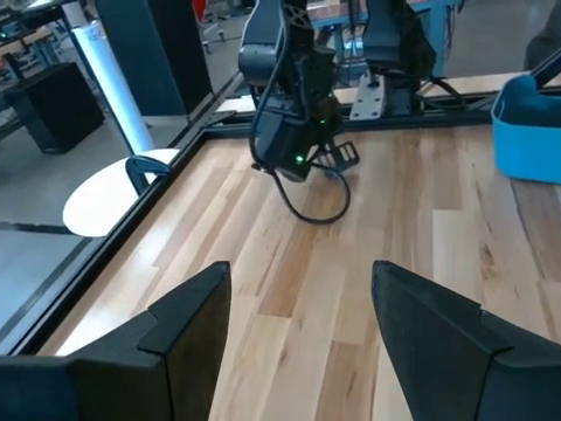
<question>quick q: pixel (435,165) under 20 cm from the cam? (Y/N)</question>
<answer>N.</answer>
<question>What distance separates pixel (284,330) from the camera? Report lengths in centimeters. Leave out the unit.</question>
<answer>37.0</answer>
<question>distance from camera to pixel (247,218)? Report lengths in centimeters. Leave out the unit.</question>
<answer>52.2</answer>
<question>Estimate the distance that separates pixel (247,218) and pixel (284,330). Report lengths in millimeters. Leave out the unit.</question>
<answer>192</answer>
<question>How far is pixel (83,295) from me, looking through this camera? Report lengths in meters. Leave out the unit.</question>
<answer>0.469</answer>
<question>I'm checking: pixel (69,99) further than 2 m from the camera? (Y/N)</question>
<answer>Y.</answer>
